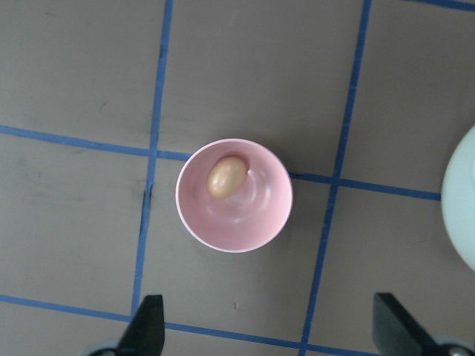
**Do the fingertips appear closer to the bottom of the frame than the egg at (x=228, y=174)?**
Yes

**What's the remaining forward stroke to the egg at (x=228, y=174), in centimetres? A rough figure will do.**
~27 centimetres

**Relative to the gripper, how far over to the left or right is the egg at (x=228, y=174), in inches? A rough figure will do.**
Left by 1 inch

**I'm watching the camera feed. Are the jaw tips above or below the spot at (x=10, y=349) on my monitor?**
Above

